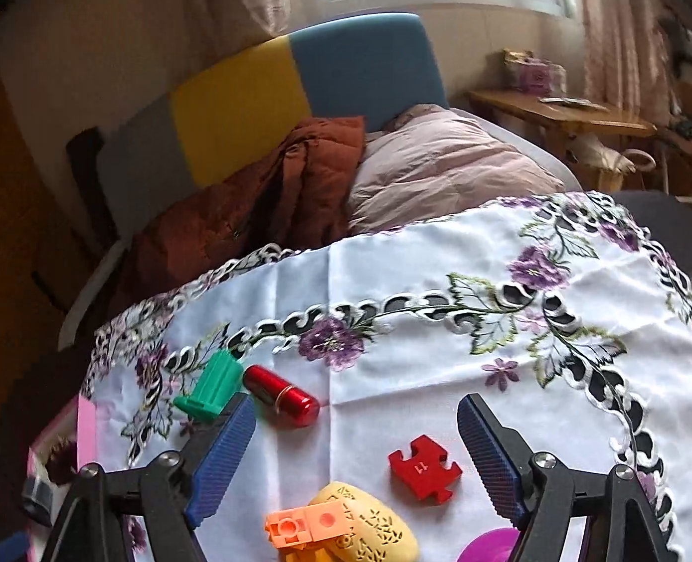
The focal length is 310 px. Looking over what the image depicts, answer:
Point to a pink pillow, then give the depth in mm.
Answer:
[437, 169], 453 mm

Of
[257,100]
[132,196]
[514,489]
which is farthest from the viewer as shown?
[132,196]

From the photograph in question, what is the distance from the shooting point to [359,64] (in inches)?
26.15

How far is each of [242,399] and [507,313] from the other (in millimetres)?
219

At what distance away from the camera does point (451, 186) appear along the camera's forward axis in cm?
42.7

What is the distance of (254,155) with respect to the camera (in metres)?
0.758

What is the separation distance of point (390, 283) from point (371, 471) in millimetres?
176

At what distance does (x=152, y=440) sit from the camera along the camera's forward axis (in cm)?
21.9

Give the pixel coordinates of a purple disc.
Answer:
(488,561)

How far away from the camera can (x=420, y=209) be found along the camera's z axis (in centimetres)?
43.7

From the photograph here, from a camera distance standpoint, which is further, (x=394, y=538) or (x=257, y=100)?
(x=257, y=100)

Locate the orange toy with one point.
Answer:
[309,546]

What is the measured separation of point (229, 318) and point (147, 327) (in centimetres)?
15.0

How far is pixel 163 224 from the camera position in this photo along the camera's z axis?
67.4 cm

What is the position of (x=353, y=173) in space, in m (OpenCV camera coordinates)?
(0.013, -0.203, 0.551)

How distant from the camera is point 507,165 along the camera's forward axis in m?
0.417

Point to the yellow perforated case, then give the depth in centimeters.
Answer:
(373,533), 12.1 centimeters

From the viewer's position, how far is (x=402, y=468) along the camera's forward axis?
0.516 ft

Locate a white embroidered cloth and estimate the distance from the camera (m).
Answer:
(406, 282), 0.292 m

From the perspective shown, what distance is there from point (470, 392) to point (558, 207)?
0.284m

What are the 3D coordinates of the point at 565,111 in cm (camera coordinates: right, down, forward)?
(58.5, -48.6, 58.4)

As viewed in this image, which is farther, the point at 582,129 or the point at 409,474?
the point at 582,129

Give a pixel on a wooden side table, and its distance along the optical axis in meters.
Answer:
(563, 112), 0.575 meters
